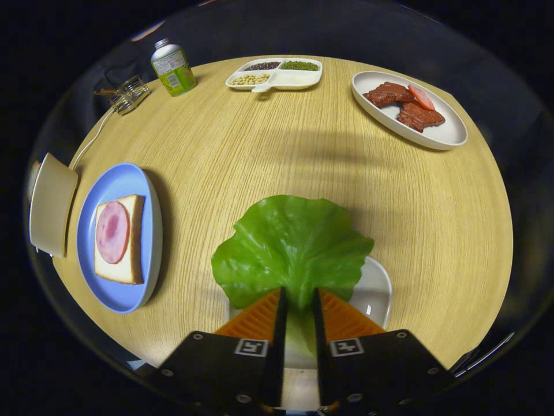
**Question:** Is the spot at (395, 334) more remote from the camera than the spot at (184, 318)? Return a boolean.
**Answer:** false

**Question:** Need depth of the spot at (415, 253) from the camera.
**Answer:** approx. 142 mm

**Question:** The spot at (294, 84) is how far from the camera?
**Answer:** approx. 229 mm

